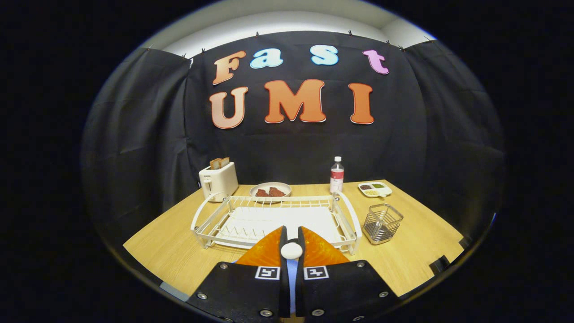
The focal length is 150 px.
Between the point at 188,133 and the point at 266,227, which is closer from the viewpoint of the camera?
the point at 266,227

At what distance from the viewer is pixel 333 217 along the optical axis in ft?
1.487

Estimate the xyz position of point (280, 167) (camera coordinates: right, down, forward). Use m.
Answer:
(-0.059, -0.004, 0.871)

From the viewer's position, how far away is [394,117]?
2.331 ft

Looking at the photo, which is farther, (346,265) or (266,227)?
(266,227)

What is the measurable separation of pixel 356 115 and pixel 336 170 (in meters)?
0.430

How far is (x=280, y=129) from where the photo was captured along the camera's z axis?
2.675ft

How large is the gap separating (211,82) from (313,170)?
3.321 feet

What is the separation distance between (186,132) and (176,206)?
2.035 ft

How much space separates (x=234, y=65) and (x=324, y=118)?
30.40 inches

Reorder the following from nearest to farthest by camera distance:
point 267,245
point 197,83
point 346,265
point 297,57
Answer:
point 346,265, point 267,245, point 297,57, point 197,83

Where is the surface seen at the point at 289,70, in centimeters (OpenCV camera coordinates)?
(-1.1, -68.5, 71.5)

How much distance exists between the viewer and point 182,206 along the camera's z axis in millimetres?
532

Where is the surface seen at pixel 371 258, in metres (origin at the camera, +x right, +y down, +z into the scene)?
(0.196, 0.250, 0.246)

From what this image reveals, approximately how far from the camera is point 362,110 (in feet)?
2.412

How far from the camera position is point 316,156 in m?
0.832

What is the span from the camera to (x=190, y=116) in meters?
0.810

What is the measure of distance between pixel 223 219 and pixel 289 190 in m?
0.341

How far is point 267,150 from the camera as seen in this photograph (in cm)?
85.5

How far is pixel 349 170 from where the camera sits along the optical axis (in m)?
0.830

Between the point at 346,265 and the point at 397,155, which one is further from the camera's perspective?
the point at 397,155

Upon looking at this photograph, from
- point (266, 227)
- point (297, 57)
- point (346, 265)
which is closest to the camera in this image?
point (346, 265)

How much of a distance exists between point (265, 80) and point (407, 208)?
1062 millimetres
